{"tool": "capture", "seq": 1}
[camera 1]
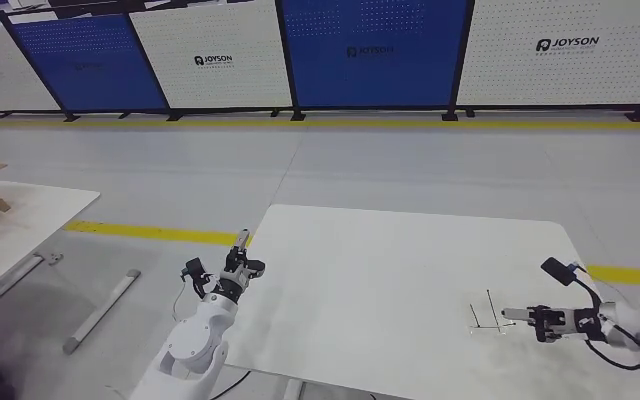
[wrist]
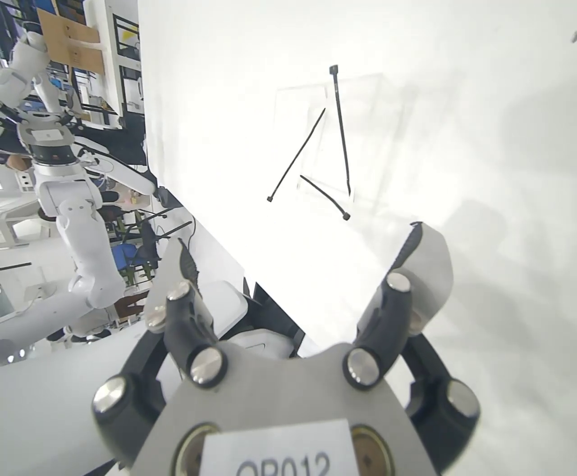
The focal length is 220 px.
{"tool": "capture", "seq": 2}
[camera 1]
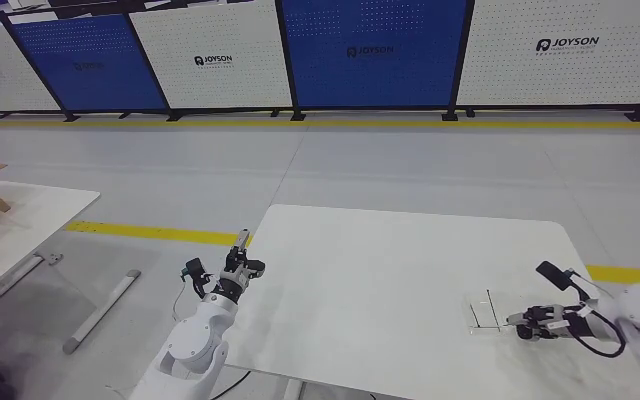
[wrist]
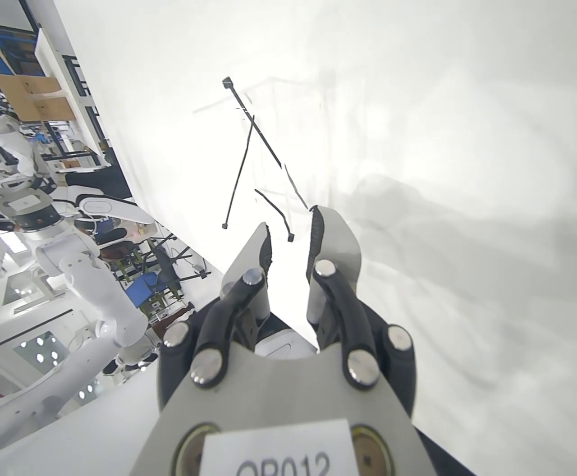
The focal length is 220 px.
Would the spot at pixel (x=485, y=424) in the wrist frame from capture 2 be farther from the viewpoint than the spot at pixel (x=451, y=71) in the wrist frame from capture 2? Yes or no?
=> yes
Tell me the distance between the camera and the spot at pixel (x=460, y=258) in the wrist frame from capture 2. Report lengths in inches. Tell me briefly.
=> It's about 4.4 inches away.
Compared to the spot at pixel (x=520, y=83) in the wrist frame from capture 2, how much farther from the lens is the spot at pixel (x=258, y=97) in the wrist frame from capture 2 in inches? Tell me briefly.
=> Looks like 3.4 inches.
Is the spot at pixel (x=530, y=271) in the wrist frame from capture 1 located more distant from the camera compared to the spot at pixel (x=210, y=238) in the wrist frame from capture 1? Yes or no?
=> no
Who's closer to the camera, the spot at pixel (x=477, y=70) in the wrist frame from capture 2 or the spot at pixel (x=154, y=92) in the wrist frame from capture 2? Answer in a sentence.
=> That's the spot at pixel (x=477, y=70) in the wrist frame from capture 2.
